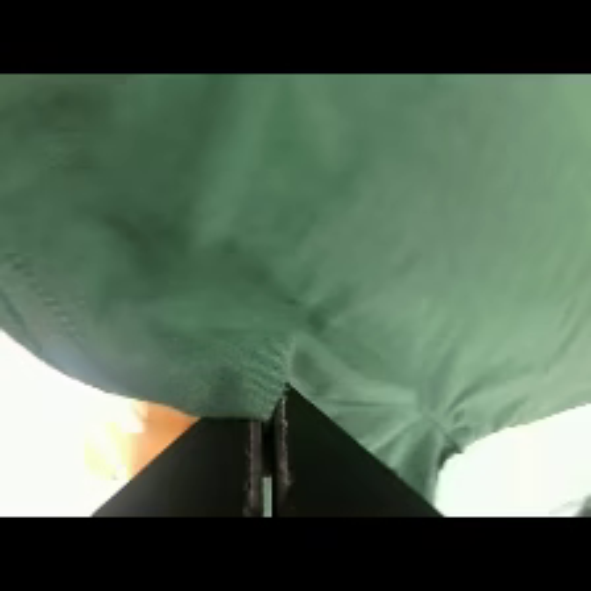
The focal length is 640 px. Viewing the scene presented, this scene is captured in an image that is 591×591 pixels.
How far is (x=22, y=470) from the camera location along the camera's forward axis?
172mm
